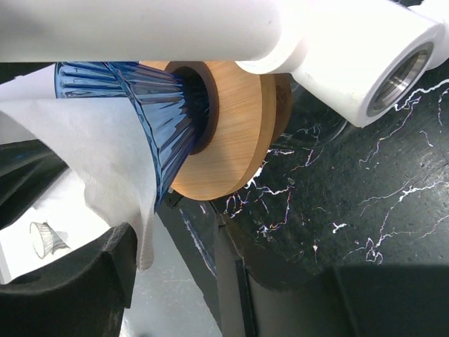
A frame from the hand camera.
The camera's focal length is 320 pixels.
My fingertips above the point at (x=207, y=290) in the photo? Yes.
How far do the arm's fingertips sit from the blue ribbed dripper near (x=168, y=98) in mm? Around 61 mm, I'd say.
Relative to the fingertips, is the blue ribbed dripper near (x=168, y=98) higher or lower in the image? The blue ribbed dripper near (x=168, y=98) is higher in the image.
